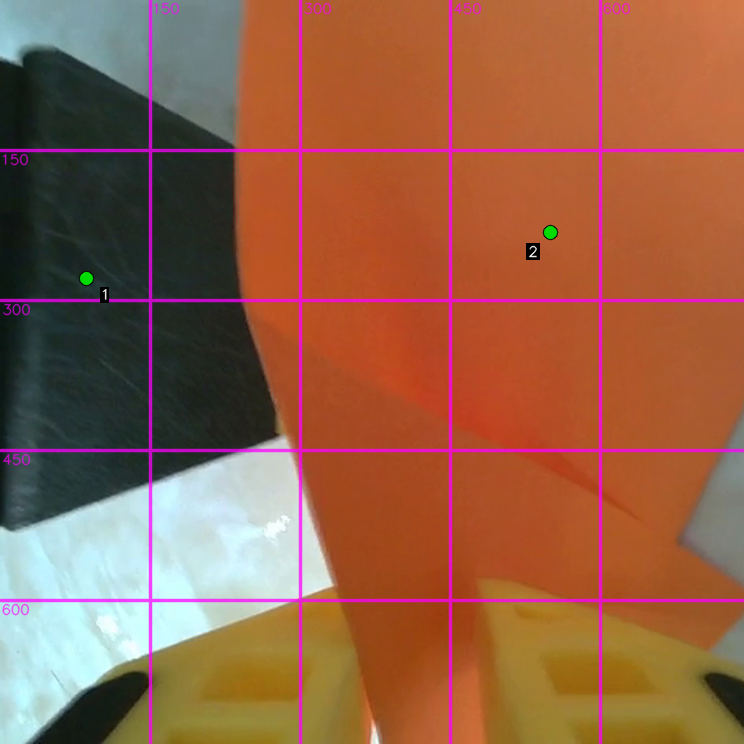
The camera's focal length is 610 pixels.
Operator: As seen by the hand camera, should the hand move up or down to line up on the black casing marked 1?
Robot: up
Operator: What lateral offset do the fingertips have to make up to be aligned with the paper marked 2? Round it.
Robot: 0.02 meters to the right
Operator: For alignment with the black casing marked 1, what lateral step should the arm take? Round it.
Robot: 0.04 meters to the left
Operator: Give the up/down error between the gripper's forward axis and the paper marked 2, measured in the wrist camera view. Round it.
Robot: 0.05 meters up
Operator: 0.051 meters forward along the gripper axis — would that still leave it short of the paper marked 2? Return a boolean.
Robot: false
